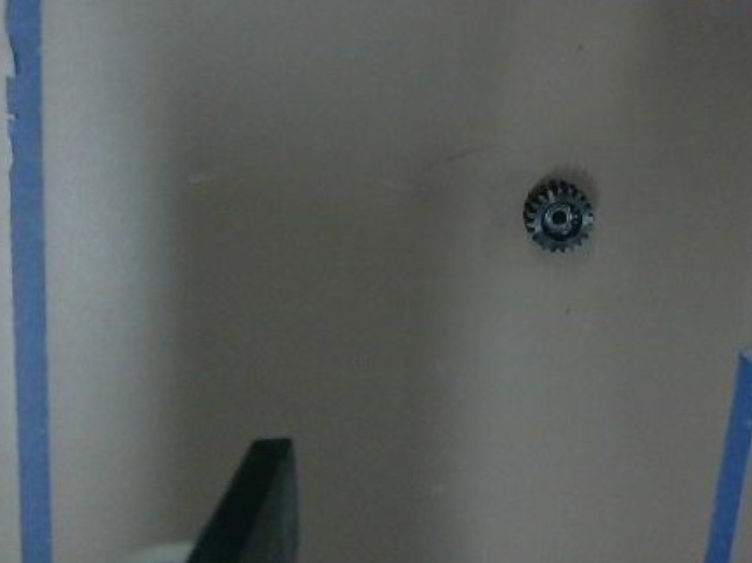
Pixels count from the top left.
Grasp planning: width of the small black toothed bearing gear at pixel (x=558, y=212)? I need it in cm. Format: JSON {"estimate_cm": 2.3}
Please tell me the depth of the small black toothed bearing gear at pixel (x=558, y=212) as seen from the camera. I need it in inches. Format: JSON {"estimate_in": 10.3}
